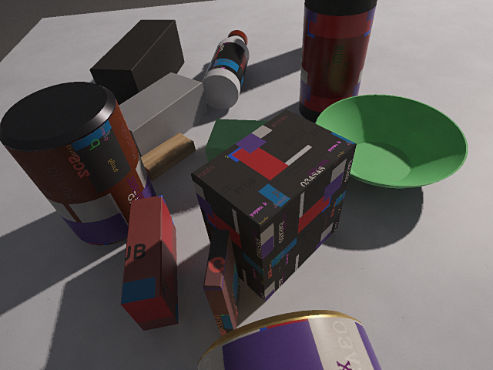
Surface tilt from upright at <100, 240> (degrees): 0°
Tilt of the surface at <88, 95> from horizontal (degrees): 0°
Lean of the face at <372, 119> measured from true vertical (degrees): 47°
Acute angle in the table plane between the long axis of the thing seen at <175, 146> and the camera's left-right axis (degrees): 47°
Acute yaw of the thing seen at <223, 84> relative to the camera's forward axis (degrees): 12°
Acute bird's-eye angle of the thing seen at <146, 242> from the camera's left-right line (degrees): 80°
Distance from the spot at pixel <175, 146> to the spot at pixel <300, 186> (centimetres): 18 centimetres
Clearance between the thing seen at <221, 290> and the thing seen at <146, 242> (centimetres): 3 centimetres
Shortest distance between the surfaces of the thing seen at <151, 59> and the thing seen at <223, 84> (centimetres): 6 centimetres
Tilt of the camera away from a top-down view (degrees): 43°
